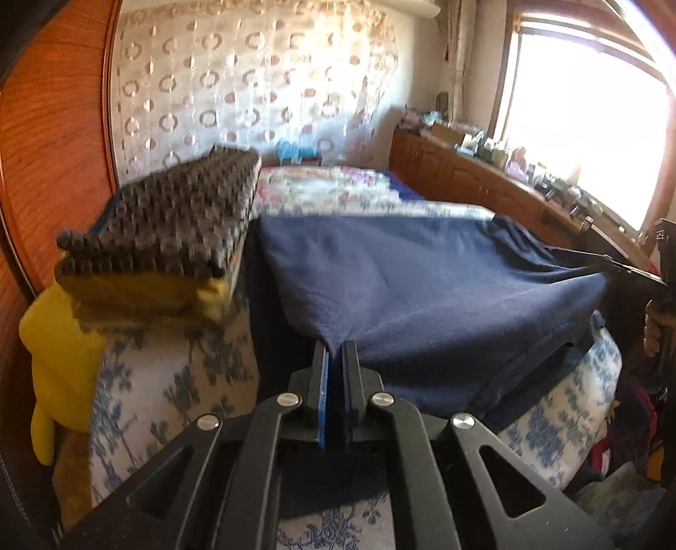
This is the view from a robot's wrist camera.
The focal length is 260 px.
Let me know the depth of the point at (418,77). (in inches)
Approx. 66.4 in
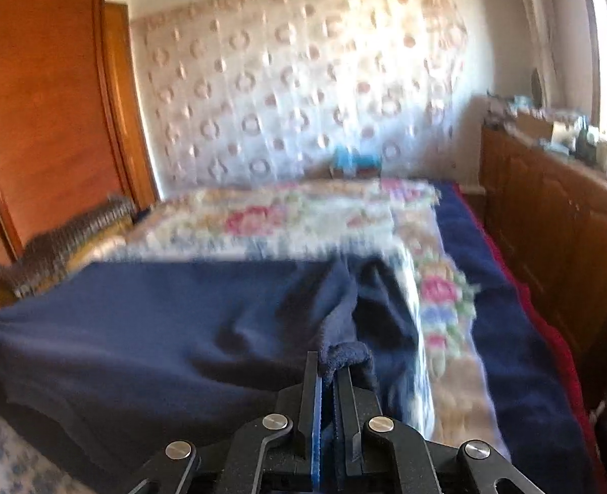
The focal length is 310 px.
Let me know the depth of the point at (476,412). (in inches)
Approx. 15.7 in
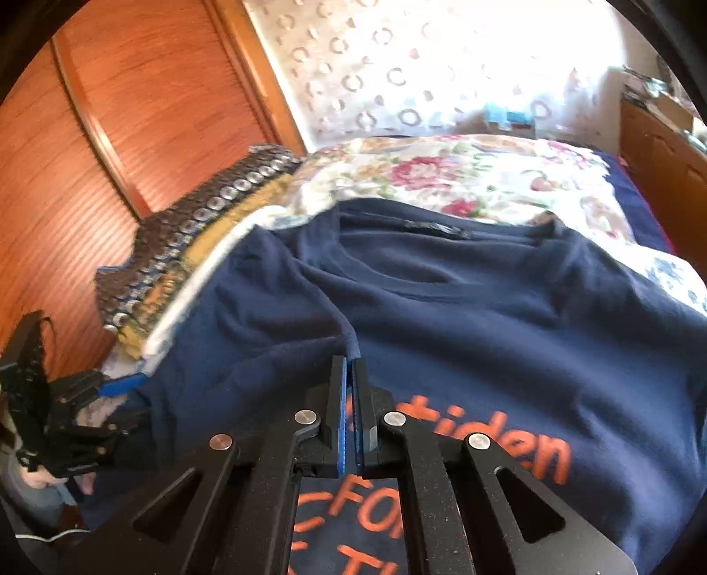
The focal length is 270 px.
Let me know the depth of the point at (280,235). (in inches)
Approx. 10.1 in
